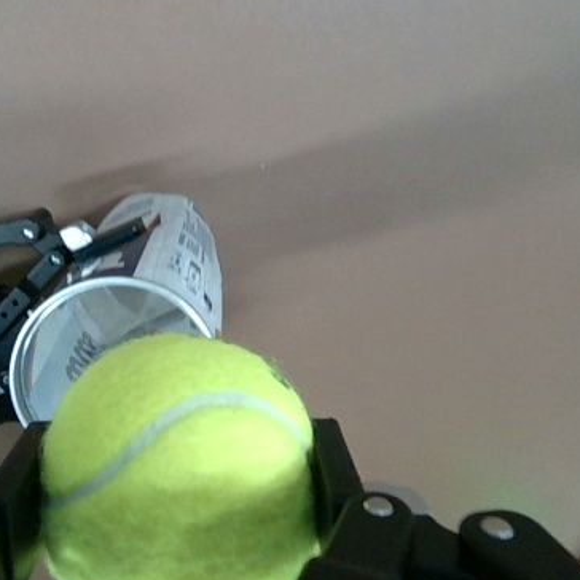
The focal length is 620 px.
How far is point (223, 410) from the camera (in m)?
0.129
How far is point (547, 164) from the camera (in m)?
0.421
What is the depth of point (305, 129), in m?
0.400
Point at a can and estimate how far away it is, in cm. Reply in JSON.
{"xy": [158, 284], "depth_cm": 23.8}
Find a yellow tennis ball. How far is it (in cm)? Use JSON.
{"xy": [179, 440], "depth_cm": 12.4}
